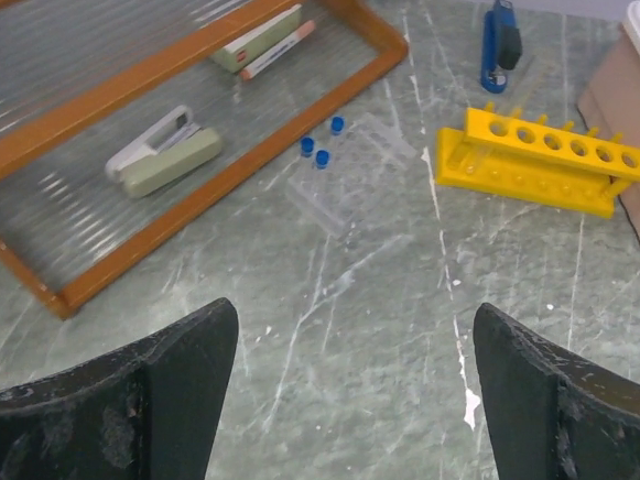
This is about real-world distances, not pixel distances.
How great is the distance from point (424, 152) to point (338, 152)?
0.11 meters

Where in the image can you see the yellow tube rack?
(543, 166)

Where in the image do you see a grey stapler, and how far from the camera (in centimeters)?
(163,160), 47.5 centimeters

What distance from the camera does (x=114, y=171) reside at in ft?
1.53

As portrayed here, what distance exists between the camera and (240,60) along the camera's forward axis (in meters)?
0.55

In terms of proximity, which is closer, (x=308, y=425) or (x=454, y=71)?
(x=308, y=425)

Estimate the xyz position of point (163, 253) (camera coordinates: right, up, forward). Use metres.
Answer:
(-0.150, -0.014, 0.482)

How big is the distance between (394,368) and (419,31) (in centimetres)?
46.9

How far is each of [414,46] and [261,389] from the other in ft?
1.60

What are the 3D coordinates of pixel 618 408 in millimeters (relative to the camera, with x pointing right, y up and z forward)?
(43, -24, 63)

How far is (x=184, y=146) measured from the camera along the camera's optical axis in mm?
485

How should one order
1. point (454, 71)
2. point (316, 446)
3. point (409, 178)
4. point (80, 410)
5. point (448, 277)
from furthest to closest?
point (454, 71), point (409, 178), point (448, 277), point (316, 446), point (80, 410)

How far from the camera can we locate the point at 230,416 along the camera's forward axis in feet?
1.40

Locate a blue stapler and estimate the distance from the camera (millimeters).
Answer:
[497, 45], 605 millimeters

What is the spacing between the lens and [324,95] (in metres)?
0.59

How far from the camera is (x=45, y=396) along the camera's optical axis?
7.8cm

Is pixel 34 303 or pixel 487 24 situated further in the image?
pixel 487 24

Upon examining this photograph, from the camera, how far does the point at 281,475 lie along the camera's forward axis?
16.18 inches

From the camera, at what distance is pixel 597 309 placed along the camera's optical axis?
20.09 inches

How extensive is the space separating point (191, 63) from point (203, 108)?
0.561 ft
